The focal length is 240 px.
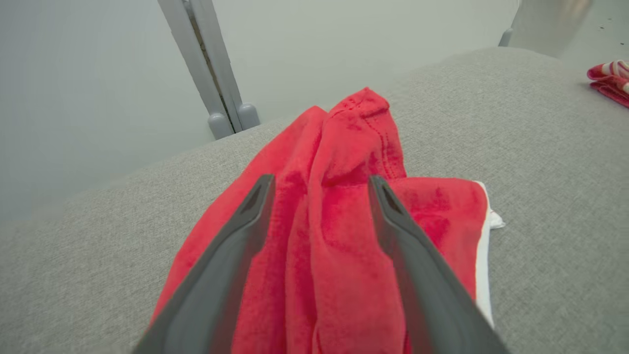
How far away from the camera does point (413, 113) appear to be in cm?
27.2

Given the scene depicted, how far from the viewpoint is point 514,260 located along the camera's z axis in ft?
0.496

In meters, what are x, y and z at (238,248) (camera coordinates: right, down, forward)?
(-0.023, 0.024, 0.072)

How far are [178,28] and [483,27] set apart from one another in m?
0.885

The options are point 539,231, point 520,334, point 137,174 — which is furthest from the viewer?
point 137,174

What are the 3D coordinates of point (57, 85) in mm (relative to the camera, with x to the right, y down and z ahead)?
(-415, -133, 365)

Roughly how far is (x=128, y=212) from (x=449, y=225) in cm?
25.2

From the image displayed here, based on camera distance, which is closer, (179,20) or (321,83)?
(179,20)

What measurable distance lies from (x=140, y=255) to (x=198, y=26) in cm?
40.6

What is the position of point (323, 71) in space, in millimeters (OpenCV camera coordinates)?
(21, -239, 588)

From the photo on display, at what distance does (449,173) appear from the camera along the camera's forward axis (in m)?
0.205

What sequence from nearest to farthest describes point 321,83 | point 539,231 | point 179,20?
point 539,231, point 179,20, point 321,83

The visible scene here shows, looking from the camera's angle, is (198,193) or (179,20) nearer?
(198,193)

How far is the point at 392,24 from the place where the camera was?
596mm

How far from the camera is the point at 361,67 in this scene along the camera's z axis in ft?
2.087

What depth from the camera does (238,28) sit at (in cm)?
44.5

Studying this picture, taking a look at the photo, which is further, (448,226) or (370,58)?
(370,58)

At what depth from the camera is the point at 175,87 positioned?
454mm

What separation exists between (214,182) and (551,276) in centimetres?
25.7

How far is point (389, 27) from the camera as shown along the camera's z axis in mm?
598

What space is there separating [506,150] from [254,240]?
0.816 feet

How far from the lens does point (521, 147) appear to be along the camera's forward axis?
22.3 centimetres

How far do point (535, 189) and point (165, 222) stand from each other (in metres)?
0.301
